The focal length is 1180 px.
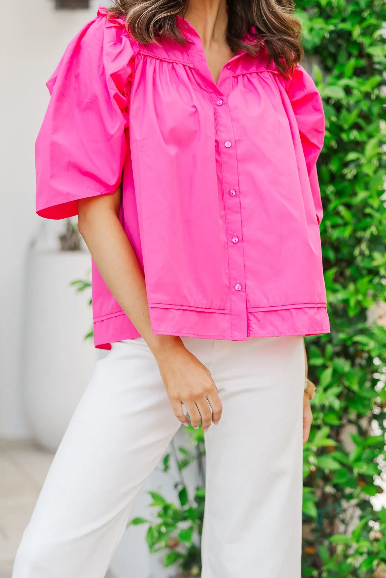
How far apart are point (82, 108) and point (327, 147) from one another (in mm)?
1001

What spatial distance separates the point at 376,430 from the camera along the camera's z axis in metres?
3.28

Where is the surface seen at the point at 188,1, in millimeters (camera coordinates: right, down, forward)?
(-6, -460, 1916)

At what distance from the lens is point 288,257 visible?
187 cm

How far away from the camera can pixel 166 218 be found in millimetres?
1804

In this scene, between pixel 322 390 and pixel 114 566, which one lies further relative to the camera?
pixel 114 566

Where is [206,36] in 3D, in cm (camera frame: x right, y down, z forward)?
(2, -41, 193)

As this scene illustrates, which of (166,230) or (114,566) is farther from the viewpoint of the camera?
(114,566)

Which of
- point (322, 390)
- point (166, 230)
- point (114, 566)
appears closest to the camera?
point (166, 230)

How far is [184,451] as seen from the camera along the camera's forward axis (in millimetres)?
2855

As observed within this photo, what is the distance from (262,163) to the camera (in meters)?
1.86

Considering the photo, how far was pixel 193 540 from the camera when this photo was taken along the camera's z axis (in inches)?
118

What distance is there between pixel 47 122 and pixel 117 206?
17 centimetres

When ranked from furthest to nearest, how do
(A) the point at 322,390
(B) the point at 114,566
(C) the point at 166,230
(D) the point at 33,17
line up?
(D) the point at 33,17 → (B) the point at 114,566 → (A) the point at 322,390 → (C) the point at 166,230

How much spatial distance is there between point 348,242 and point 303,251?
34.2 inches

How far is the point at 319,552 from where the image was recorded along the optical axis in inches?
113

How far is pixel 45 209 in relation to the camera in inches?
71.9

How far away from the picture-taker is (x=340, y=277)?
2.84 meters

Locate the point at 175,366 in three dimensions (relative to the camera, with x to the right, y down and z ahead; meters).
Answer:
(-0.03, 0.12, 1.83)

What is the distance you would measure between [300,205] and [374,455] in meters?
1.01

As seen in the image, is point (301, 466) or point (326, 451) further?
point (326, 451)

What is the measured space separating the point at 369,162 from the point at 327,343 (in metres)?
0.43

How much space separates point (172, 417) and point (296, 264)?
13.0 inches
